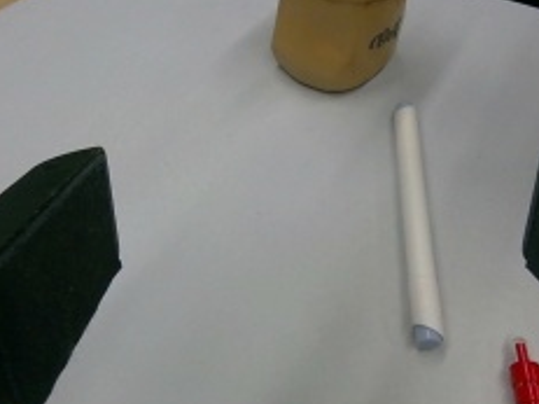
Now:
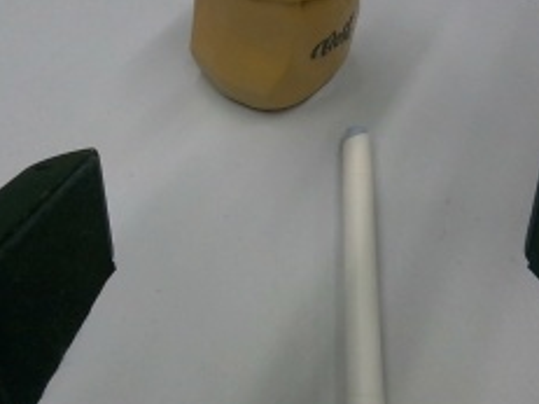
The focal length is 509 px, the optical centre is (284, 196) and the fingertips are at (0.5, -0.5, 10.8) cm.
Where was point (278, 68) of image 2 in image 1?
[344, 56]
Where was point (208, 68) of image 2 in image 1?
[285, 60]
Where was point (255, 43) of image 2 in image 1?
[327, 35]
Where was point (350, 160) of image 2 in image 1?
[401, 127]
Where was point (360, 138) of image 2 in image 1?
[408, 110]
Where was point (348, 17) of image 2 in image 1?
[397, 18]
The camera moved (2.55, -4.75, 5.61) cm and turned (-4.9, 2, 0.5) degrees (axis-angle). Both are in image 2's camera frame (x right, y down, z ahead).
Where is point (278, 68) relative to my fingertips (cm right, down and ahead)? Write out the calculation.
Match in image 1: (344, 56)
Lens distortion: small
Corrected for the turn = (344, 56) rotated by (4.9, -2, -0.5) degrees = (326, 8)
Disparity in y = 8 - 68 = -60 px
Pixels from centre = 8 - 196 = -188 px
Depth = (focal length * move down - pixels from centre * move ahead) / disparity = (509 * (-4.75) - (-188) * 5.61) / (-60) = (-2417.75 - (-1054.68)) / (-60) = -1363.07 / (-60) = 22.7 cm
Right of the camera = (x - centre x) * depth / focal length = (278 - 284) * 22.7 / 509 = -0.3 cm
Down from the camera = (y - centre y) * depth / focal length = (68 - 196) * 22.7 / 509 = -5.7 cm
Offset = (right, down, depth) - fingertips = (-0.3, -5.7, 22.7) - (0.5, -0.5, 10.8) = (-0.8, -5.2, 11.9) cm
Would the fingertips close on that exact spot? no
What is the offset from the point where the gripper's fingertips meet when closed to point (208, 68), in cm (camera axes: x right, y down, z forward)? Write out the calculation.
Match in image 1: (285, 60)
Lens distortion: small
Corrected for the turn = (285, 60) rotated by (4.9, -2, -0.5) degrees = (266, 12)
Disparity in x = 266 - 208 = 58 px
Pixels from centre = 266 - 284 = -18 px
Depth = (focal length * move right - pixels from centre * move ahead) / disparity = (509 * 2.55 - (-18) * 5.61) / 58 = (1297.95 - (-100.98)) / 58 = 1398.93 / 58 = 24.1 cm
Right of the camera = (x - centre x) * depth / focal length = (208 - 284) * 24.1 / 509 = -3.6 cm
Down from the camera = (y - centre y) * depth / focal length = (68 - 196) * 24.1 / 509 = -6.1 cm
Offset = (right, down, depth) - fingertips = (-3.6, -6.1, 24.1) - (0.5, -0.5, 10.8) = (-4.1, -5.6, 13.3) cm
Would the fingertips close on that exact spot? no
